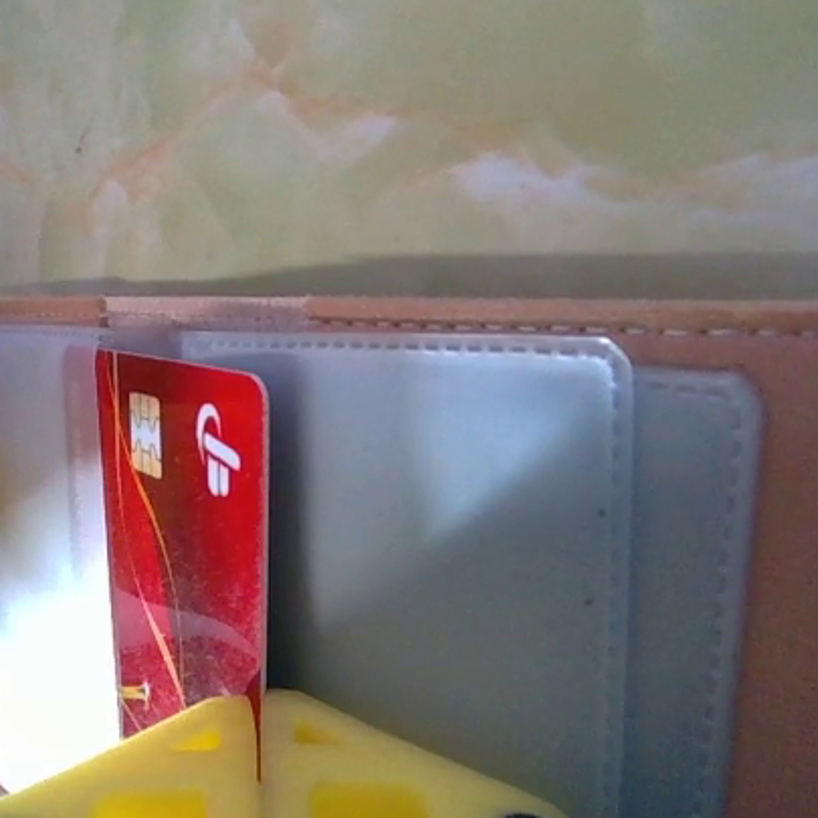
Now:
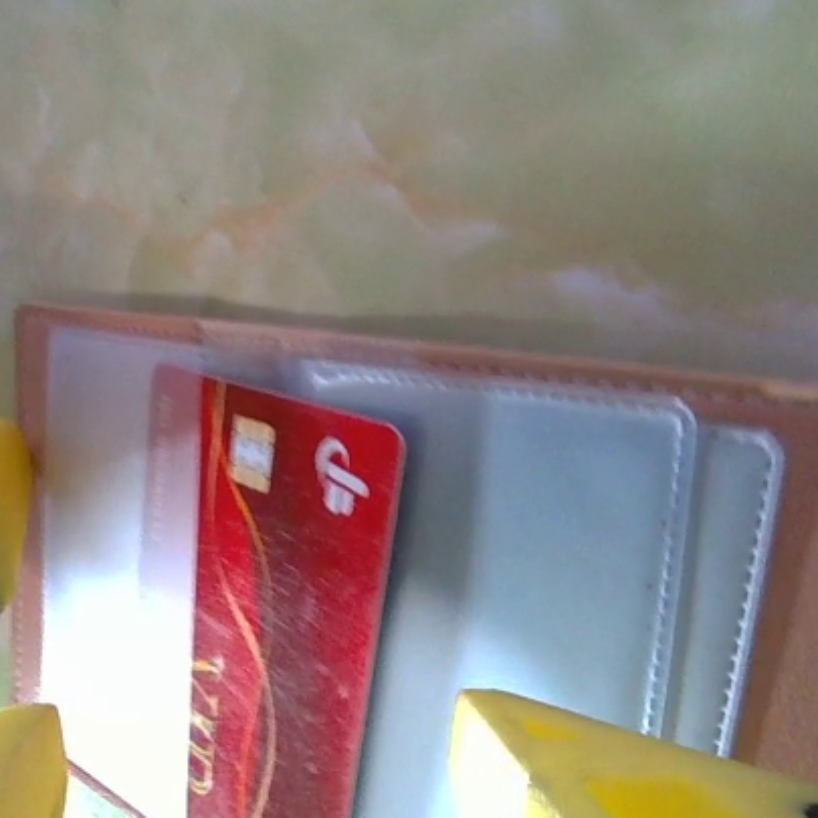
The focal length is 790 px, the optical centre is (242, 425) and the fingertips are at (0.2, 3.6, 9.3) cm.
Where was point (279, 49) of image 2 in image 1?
out of view
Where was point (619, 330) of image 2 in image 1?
[543, 231]
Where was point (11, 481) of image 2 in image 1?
out of view
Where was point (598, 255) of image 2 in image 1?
[512, 135]
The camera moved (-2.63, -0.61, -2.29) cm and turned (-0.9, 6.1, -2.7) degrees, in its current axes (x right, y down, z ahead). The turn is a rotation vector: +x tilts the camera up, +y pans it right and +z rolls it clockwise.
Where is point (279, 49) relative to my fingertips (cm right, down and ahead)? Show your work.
Same point in image 1: out of view, so can't triangulate
Estimated depth ≈ 12.7 cm
Right of the camera = (x − centre x) × depth / focal length = (279 − 242) × 12.7 / 790 = 0.6 cm
Down from the camera = (y − centre y) × depth / focal length = (49 − 425) × 12.7 / 790 = -6.0 cm
From the fingertips = (right, down, depth) − fingertips = (0.6, -6.0, 12.7) − (0.2, 3.6, 9.3) = (0.4, -9.6, 3.4) cm
If I closed now, would that point be between the fingertips? no
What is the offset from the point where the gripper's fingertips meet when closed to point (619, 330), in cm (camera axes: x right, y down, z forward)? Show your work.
Same point in image 1: (543, 231)
Lens distortion: small
With the camera's turn undone = (543, 231) rotated by (0.9, -6.1, 2.7) degrees = (460, 237)
Shift in x = 460 − 619 = -159 px
Pixels from centre = 460 − 242 = 218 px
Depth = (focal length × move right − pixels from centre × move ahead) / shift = (790 × (-2.63) − 218 × (-2.29)) / (-159) = (-2077.7 − (-499.22)) / (-159) = -1578.48 / (-159) = 9.9 cm
Right of the camera = (x − centre x) × depth / focal length = (619 − 242) × 9.9 / 790 = 4.7 cm
Down from the camera = (y − centre y) × depth / focal length = (330 − 425) × 9.9 / 790 = -1.2 cm
From the fingertips = (right, down, depth) − fingertips = (4.7, -1.2, 9.9) − (0.2, 3.6, 9.3) = (4.5, -4.8, 0.6) cm
If I closed now, would that point be between the fingertips? no
